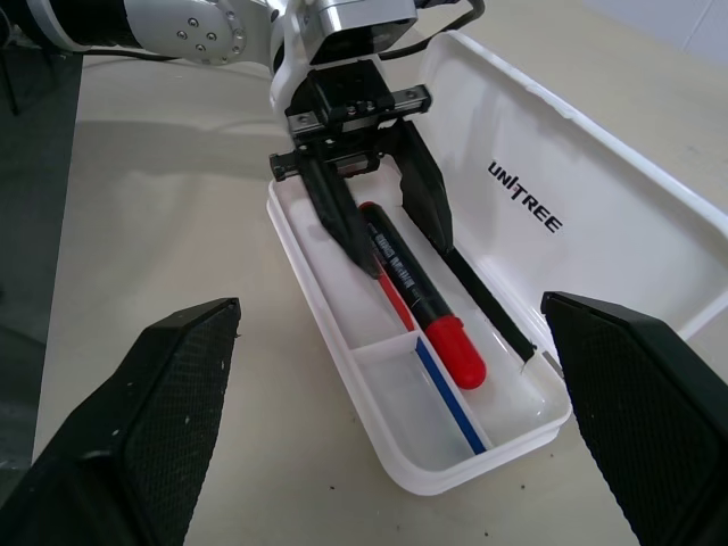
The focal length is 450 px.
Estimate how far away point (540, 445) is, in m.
0.181
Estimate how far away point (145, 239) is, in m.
0.257
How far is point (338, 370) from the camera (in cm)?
20.4
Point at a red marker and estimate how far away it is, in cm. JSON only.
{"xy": [444, 329], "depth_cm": 20.8}
